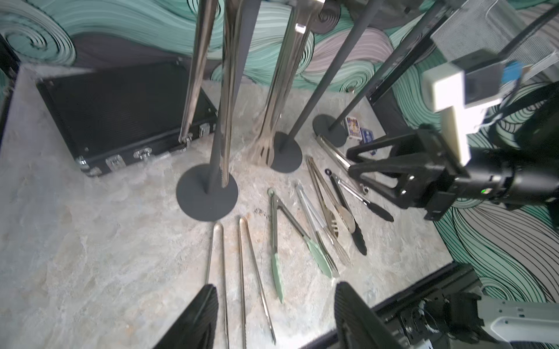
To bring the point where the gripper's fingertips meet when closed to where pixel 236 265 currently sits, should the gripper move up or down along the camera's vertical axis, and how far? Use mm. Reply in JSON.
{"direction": "down", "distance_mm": 128}

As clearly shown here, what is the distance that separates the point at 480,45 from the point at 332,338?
0.82 m

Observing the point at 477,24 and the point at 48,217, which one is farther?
the point at 477,24

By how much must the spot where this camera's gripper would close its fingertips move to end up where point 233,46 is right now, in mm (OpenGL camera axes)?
(-38, 162, -82)

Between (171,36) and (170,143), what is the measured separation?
0.28m

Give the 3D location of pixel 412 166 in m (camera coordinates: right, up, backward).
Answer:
(0.145, 0.011, -0.208)

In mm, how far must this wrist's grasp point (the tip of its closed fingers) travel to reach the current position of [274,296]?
385

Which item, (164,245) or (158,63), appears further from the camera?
(158,63)

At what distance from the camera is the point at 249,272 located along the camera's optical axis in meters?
0.43

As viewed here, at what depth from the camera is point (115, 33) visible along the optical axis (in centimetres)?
47.9

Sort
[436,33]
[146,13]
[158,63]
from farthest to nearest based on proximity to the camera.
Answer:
[436,33], [158,63], [146,13]

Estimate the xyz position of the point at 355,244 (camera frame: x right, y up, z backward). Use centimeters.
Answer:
(22.6, -17.7, -55.2)

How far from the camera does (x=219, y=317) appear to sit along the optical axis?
38.2cm

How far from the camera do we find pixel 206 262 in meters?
0.41

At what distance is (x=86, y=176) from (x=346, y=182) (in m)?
0.66

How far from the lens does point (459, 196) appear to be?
212 mm

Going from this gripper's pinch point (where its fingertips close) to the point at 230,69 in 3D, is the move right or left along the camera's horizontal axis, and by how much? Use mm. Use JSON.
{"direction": "left", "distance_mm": 45}

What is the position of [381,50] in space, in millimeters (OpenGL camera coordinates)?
(405, 458, -751)

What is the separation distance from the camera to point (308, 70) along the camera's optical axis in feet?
2.44

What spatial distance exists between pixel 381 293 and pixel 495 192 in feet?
1.37

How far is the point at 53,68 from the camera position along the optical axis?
1.579 ft

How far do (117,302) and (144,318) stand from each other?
55 mm

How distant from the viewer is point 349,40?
1.095 ft

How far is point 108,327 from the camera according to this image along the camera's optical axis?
328 millimetres

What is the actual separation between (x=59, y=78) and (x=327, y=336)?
2.536 ft

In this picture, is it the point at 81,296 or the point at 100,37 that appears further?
the point at 100,37

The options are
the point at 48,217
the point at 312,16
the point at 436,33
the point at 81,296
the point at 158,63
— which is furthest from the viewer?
the point at 436,33
